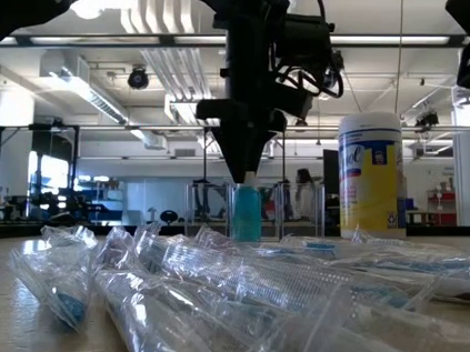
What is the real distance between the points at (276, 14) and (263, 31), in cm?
3.6
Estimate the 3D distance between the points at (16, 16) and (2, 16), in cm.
1.5
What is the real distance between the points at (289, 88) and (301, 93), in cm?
1.6
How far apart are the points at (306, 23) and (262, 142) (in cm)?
16.3
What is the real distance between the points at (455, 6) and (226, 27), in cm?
26.2
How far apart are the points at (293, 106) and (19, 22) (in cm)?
34.2
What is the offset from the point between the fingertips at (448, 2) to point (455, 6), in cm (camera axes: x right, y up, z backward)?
0.3, -0.7, 0.7
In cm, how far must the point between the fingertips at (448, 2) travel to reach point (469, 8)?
2.2
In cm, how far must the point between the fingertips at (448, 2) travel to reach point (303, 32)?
16.0
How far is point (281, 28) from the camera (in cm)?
46.8
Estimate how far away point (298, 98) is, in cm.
43.1
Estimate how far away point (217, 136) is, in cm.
45.4
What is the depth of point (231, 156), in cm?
45.9
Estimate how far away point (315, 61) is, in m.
0.480
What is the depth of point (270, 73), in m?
0.475
